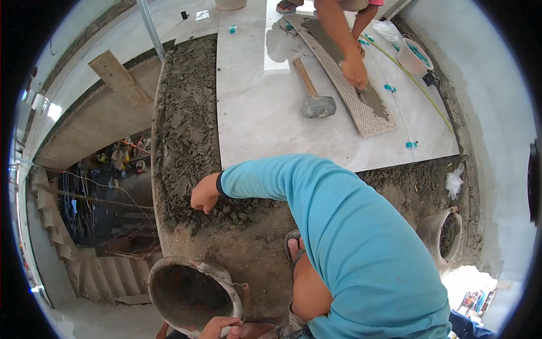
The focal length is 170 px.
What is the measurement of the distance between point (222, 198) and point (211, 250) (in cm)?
19.3

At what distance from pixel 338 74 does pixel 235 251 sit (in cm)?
78.4

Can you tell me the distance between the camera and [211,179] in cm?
38.5

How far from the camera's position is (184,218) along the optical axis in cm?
54.4

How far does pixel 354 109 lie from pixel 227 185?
1.707 ft

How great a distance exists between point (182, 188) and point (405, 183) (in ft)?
2.990

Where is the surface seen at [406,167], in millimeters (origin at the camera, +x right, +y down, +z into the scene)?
(593, -68, 627)

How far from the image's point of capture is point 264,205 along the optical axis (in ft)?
1.877

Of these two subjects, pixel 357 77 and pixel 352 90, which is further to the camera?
pixel 352 90

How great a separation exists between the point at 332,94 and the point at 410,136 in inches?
16.92

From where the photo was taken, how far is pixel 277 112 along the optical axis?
556 mm

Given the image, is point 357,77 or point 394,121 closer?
point 357,77

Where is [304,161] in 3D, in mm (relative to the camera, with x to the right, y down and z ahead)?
(45, -32, 266)

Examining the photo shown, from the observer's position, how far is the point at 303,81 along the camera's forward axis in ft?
1.812

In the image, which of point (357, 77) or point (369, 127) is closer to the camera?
point (357, 77)

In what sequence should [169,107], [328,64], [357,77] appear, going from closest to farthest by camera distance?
[357,77], [169,107], [328,64]

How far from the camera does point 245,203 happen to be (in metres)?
0.558

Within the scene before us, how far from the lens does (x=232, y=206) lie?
0.551m

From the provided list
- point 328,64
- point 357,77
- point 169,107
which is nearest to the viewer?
point 357,77

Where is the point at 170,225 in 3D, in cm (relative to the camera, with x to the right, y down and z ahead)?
(-38.6, 15.7, 53.8)

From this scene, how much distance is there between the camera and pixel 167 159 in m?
0.510

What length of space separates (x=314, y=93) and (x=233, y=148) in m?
0.334

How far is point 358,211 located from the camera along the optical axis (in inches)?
6.91
